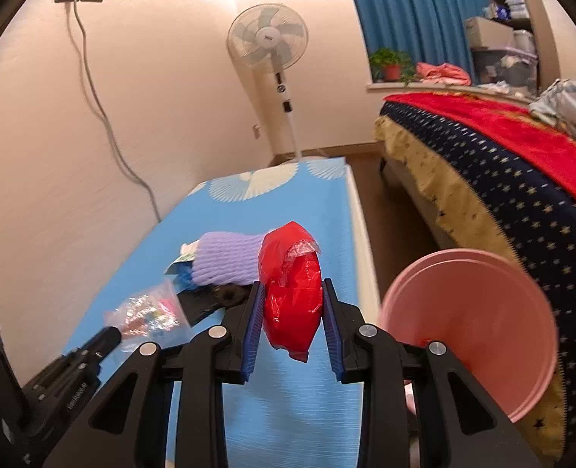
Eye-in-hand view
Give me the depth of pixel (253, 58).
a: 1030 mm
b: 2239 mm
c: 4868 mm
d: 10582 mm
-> a
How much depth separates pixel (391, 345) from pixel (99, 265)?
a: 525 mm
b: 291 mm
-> b
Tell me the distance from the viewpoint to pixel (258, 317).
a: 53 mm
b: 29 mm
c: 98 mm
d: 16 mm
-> c
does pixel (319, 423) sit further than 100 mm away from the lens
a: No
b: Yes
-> b
